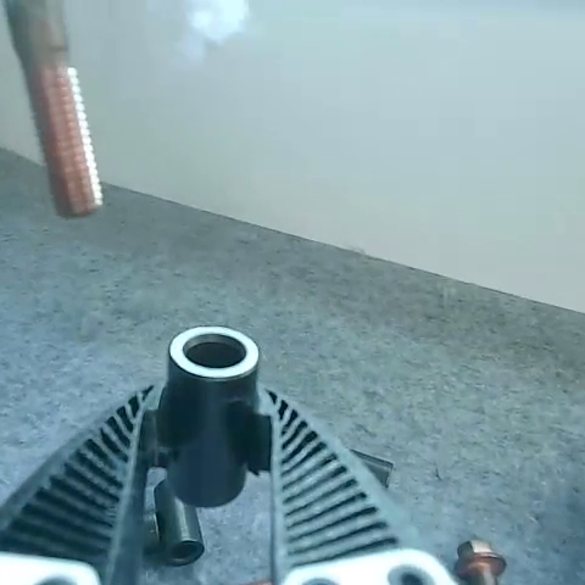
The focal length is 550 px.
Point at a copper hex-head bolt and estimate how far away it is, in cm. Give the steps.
Position in the image: (480, 566)
Opposite edges: (457, 561), (505, 561)
Size in the image = 505 − 457 = 48 px
True size ≈ 1.9 cm
Distance = focal length × true size / size in the image = 550 × 1.9 / 48 = 21.8 cm
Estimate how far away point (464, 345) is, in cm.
37.8
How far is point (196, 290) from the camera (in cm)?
43.0
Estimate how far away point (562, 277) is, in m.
0.42
